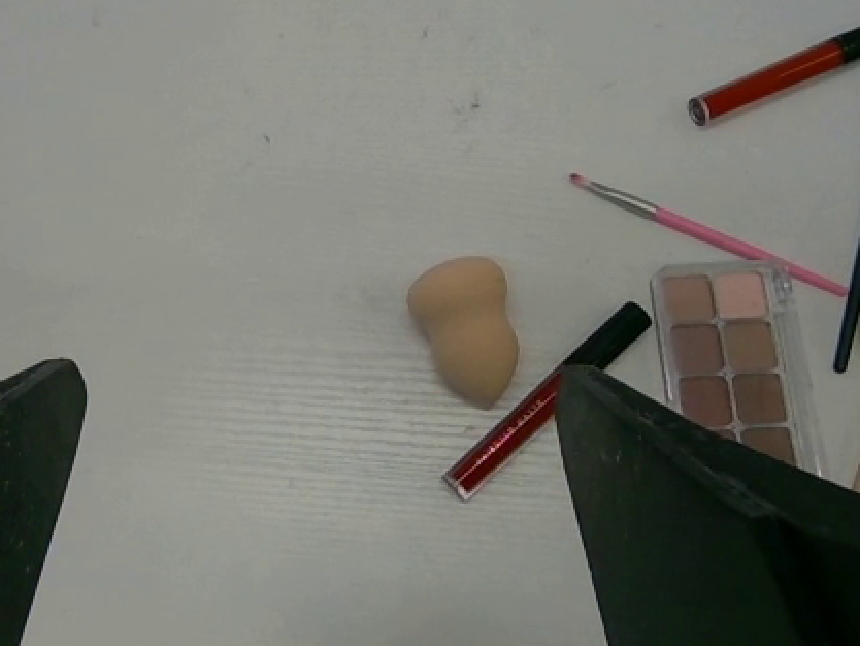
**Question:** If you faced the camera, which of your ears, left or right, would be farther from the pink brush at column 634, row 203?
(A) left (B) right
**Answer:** B

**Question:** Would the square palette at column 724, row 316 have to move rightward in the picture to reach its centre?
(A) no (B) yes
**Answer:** A

